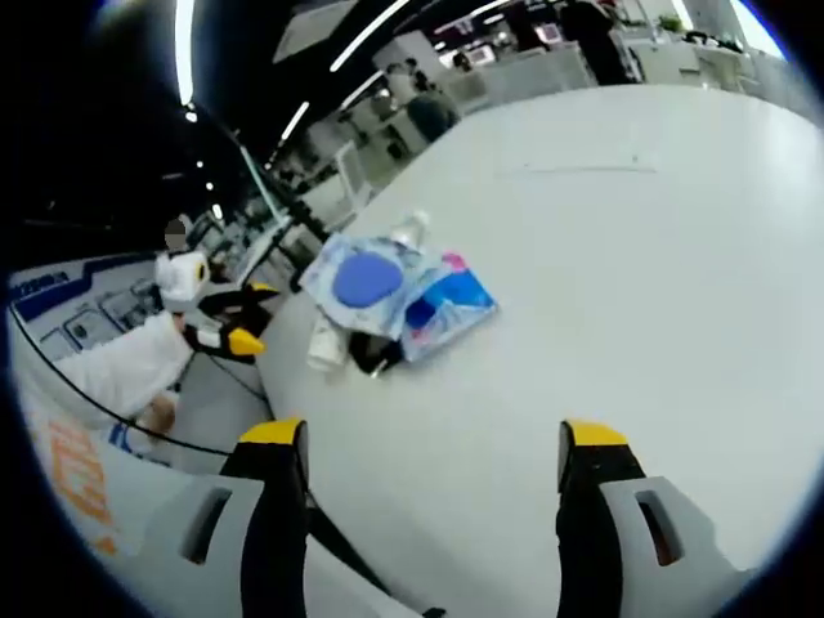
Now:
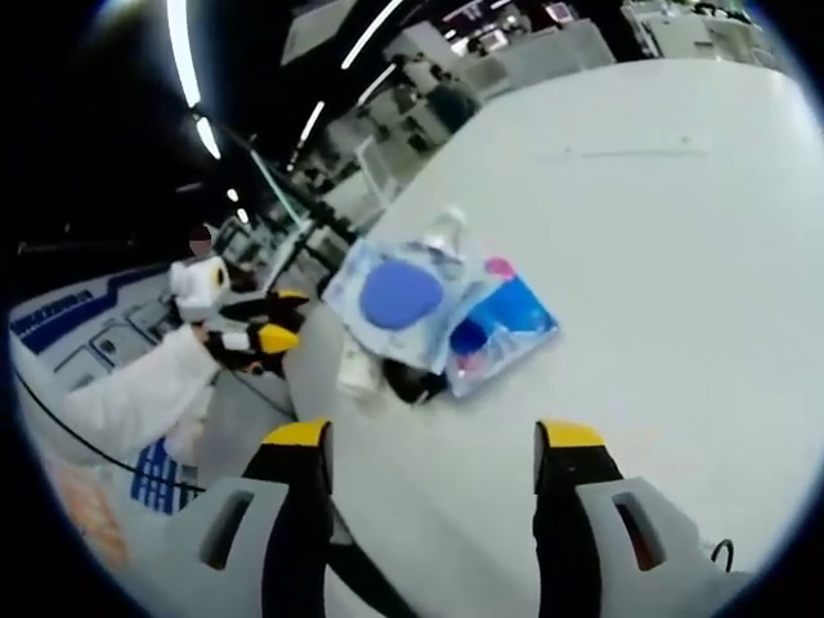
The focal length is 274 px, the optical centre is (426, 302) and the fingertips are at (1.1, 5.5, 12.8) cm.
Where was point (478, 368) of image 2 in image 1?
[428, 337]
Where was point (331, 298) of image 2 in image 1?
[307, 283]
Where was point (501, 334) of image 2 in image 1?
[447, 307]
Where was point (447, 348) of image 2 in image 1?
[402, 319]
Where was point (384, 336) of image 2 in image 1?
[351, 313]
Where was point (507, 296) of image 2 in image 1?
[456, 280]
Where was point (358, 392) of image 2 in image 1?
[326, 365]
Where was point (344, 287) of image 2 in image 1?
[319, 274]
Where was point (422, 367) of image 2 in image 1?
[381, 334]
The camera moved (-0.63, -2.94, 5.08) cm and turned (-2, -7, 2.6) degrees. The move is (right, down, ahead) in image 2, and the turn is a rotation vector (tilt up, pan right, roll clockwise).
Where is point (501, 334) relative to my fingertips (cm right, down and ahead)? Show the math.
Same point in image 1: (447, 307)
Lens distortion: small
With the camera's turn undone = (447, 307) rotated by (2, 7, -2.6) degrees = (481, 296)
Parallax in y = 296 - 334 = -38 px
Pixels from centre = 296 - 302 = -6 px
Depth = (focal length × move down - pixels from centre × move ahead) / parallax = (274 × (-2.94) - (-6) × 5.08) / (-38) = (-805.56 - (-30.48)) / (-38) = -775.08 / (-38) = 20.4 cm
Right of the camera = (x - centre x) × depth / focal length = (501 - 426) × 20.4 / 274 = 5.6 cm
Down from the camera = (y - centre y) × depth / focal length = (334 - 302) × 20.4 / 274 = 2.4 cm
Offset = (right, down, depth) - fingertips = (5.6, 2.4, 20.4) - (1.1, 5.5, 12.8) = (4.5, -3.1, 7.6) cm
Between the fingers? no
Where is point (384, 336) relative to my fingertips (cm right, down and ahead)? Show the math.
Same point in image 1: (351, 313)
Lens distortion: small
With the camera's turn undone = (351, 313) rotated by (2, 7, -2.6) degrees = (386, 306)
Parallax in y = 306 - 336 = -30 px
Pixels from centre = 306 - 302 = 4 px
Depth = (focal length × move down - pixels from centre × move ahead) / parallax = (274 × (-2.94) - 4 × 5.08) / (-30) = (-805.56 - 20.32) / (-30) = -825.88 / (-30) = 27.5 cm
Right of the camera = (x - centre x) × depth / focal length = (384 - 426) × 27.5 / 274 = -4.2 cm
Down from the camera = (y - centre y) × depth / focal length = (336 - 302) × 27.5 / 274 = 3.4 cm
Offset = (right, down, depth) - fingertips = (-4.2, 3.4, 27.5) - (1.1, 5.5, 12.8) = (-5.3, -2.1, 14.7) cm
Between the fingers? no
